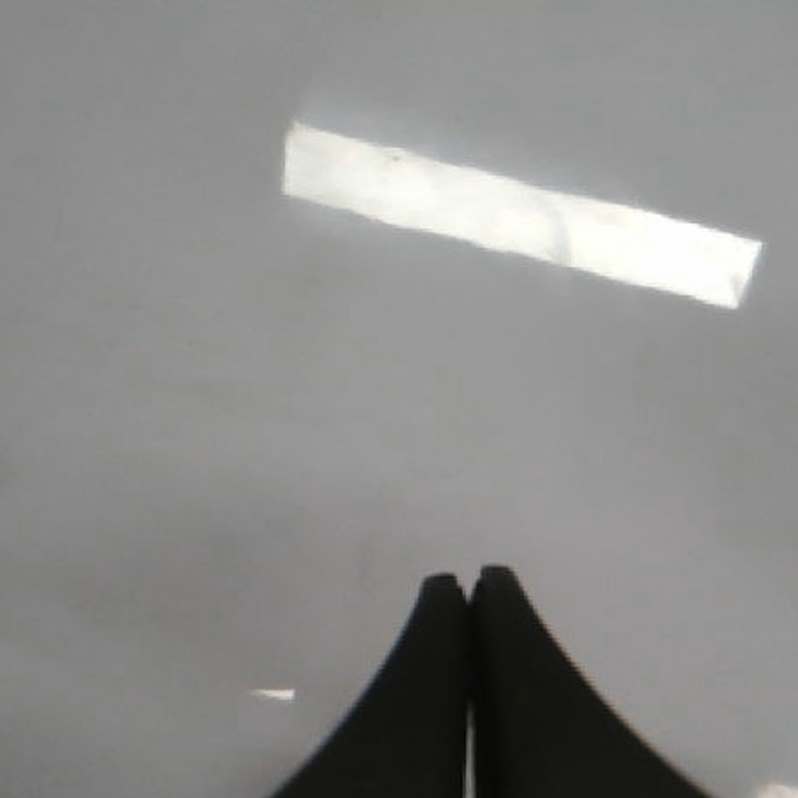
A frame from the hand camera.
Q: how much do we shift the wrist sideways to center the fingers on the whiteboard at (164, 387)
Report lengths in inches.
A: left 2.7 inches
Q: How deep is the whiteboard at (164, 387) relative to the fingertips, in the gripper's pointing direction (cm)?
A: about 8.6 centimeters
